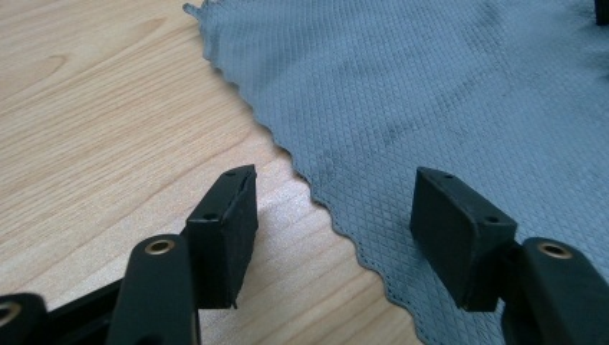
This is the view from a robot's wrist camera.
Is the point at 460,301 located more distant from the camera compared to the point at 114,134? Return a boolean.
False
What's the distance to the point at 193,242 from the camera position?
6.8 centimetres.
I need to know which is nearer the camera, the point at 487,263 or the point at 26,40.
The point at 487,263.
Is the point at 421,243 nearer the camera than the point at 474,200, or is it the reverse?
The point at 474,200.
Please determine how far apart the point at 114,134 and the point at 474,200 are.
13.2 centimetres.
